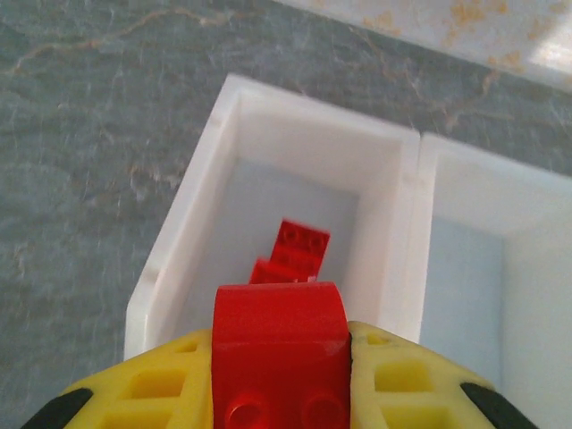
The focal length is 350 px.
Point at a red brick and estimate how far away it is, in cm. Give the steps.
Location: (278, 344)
Edges: (212, 355), (349, 355)
Size in the image = 349 - 212 = 137 px
Real size ≈ 2.9 cm
Distance from the camera = focal length · real size / size in the image = 350 · 2.9 / 137 = 7.4 cm
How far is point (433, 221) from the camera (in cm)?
27.2
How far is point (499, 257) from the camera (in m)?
0.270
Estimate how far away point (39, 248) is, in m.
0.230
